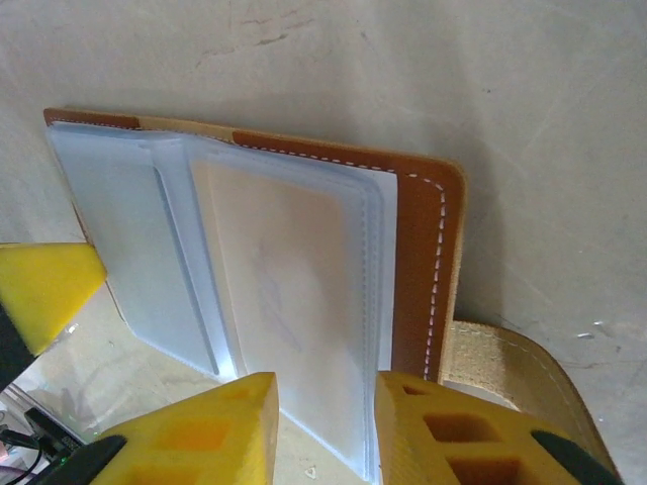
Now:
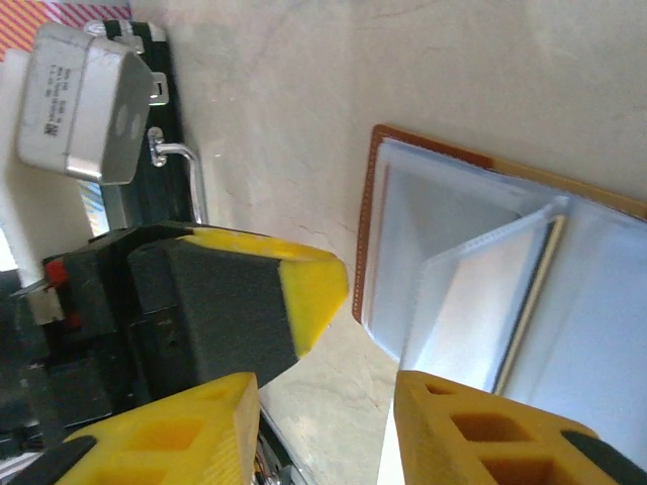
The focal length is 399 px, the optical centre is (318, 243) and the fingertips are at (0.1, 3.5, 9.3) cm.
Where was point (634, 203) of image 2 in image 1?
[227, 129]
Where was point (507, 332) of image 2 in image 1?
[204, 282]
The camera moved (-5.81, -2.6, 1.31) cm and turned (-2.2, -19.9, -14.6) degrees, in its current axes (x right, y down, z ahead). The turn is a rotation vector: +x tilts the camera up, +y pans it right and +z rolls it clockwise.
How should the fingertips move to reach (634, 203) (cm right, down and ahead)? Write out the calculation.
Same point in image 1: (227, 129)
Lens distortion: small
Without the rotation = (227, 129) rotated by (2.2, 19.9, 14.6) degrees = (400, 111)
Parallax in x = 400 − 634 = -234 px
Pixels from centre = 400 − 318 = 82 px
Depth = (focal length × move right − pixels from centre × move ahead) / parallax = (399 × (-5.81) − 82 × 1.31) / (-234) = (-2318.19 − 107.42) / (-234) = -2425.61 / (-234) = 10.4 cm
Right of the camera = (x − centre x) × depth / focal length = (634 − 318) × 10.4 / 399 = 8.2 cm
Down from the camera = (y − centre y) × depth / focal length = (203 − 243) × 10.4 / 399 = -1.0 cm
From the fingertips = (right, down, depth) − fingertips = (8.2, -1.0, 10.4) − (0.1, 3.5, 9.3) = (8.1, -4.5, 1.1) cm
Would closing now pinch that exact spot? no
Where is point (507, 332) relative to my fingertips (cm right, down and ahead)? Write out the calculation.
Same point in image 1: (204, 282)
Lens distortion: small
Without the rotation = (204, 282) rotated by (2.2, 19.9, 14.6) degrees = (340, 254)
Parallax in x = 340 − 507 = -167 px
Pixels from centre = 340 − 318 = 22 px
Depth = (focal length × move right − pixels from centre × move ahead) / parallax = (399 × (-5.81) − 22 × 1.31) / (-167) = (-2318.19 − 28.82) / (-167) = -2347.01 / (-167) = 14.1 cm
Right of the camera = (x − centre x) × depth / focal length = (507 − 318) × 14.1 / 399 = 6.7 cm
Down from the camera = (y − centre y) × depth / focal length = (332 − 243) × 14.1 / 399 = 3.1 cm
From the fingertips = (right, down, depth) − fingertips = (6.7, 3.1, 14.1) − (0.1, 3.5, 9.3) = (6.6, -0.4, 4.8) cm
Would closing now pinch that exact spot? no
